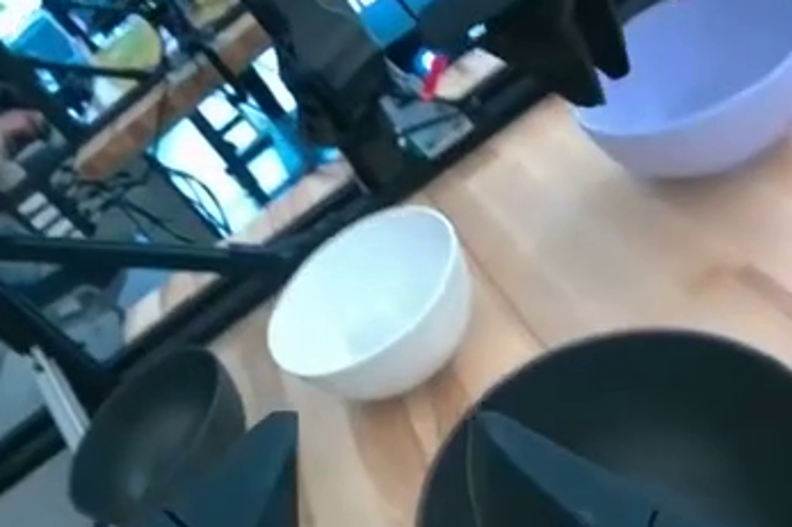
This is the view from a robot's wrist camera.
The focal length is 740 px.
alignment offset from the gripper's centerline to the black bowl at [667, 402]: Right 5.0 inches / down 3.3 inches
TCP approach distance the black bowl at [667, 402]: 6.9 inches
